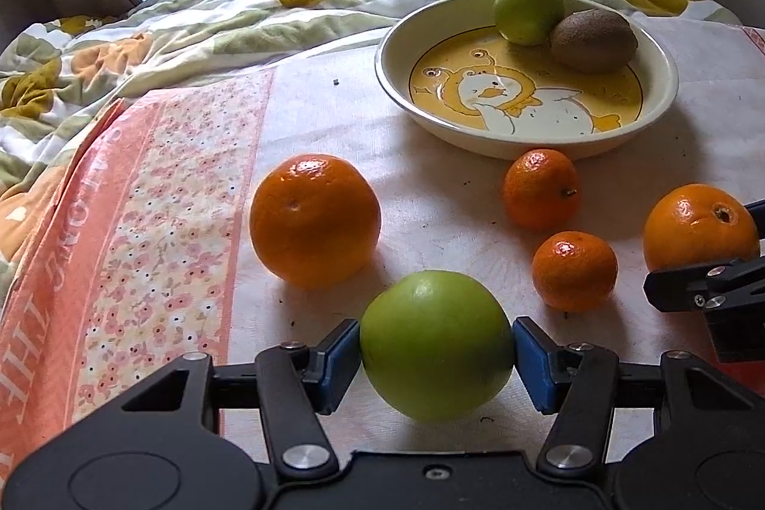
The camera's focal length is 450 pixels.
Knock the kiwi near <594, 41> into the green apple near <436, 345>: which way does the green apple near <436, 345> go on camera, left or right? Answer in JSON.
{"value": "left"}
If the green apple near <436, 345> drifted to the left in the image, would it gain clearance from the kiwi near <594, 41>? Answer in JSON.
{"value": "yes"}
Bucketing x into two bins where bin 0 is the right half, which does the part of the cream bowl near <663, 70> fall in, column 1 or column 0? Answer in JSON.
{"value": "column 0"}
Suppose the image were accidentally flipped top-to-bottom. On which side of centre would the cream bowl near <663, 70> then be, right or left? Answer in JSON.
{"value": "right"}
If the image were displayed upside down on a monitor, which of the kiwi near <594, 41> or the green apple near <436, 345> would a viewer see further up the screen? Answer in JSON.
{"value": "the green apple"}
